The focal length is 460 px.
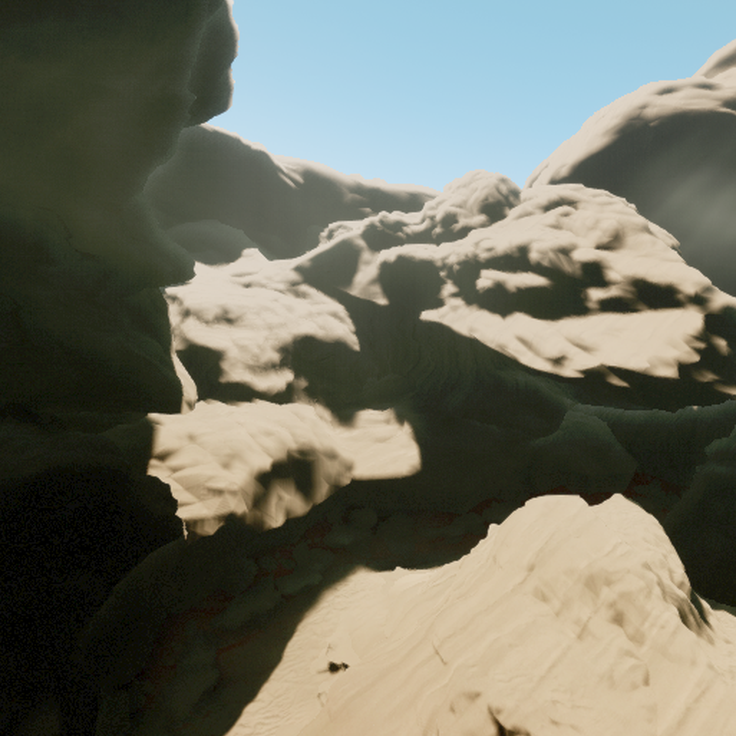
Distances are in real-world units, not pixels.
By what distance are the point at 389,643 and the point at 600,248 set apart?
1120 inches

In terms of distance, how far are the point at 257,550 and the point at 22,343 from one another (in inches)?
576

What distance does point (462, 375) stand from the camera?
114 feet

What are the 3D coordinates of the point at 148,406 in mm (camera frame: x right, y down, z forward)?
(-7838, 1346, 17029)

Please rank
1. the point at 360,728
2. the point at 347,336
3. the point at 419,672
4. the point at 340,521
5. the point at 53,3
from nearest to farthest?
1. the point at 360,728
2. the point at 419,672
3. the point at 53,3
4. the point at 340,521
5. the point at 347,336

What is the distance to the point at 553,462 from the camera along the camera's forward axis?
37142 millimetres

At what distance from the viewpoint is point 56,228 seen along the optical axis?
1668cm

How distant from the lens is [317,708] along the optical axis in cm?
1782

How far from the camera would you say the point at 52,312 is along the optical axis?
15.7 metres

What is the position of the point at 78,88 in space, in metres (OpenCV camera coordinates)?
(-10.91, -10.61, 17.47)

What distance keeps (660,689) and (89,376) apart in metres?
18.9

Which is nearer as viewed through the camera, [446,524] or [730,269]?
[446,524]

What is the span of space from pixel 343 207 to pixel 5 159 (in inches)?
2195

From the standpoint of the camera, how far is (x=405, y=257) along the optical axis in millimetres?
40142

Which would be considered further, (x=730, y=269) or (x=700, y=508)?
(x=730, y=269)

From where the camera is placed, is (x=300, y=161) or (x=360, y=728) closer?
(x=360, y=728)

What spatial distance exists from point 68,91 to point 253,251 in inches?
1115

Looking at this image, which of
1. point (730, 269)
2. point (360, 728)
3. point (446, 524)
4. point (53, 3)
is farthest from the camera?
point (730, 269)

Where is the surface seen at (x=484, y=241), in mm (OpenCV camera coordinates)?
(9377, -10178, 35919)

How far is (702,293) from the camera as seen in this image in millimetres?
25023

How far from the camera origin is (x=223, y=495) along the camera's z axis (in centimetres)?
2117

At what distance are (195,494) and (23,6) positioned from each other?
18.6m

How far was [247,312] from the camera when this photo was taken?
3471 centimetres
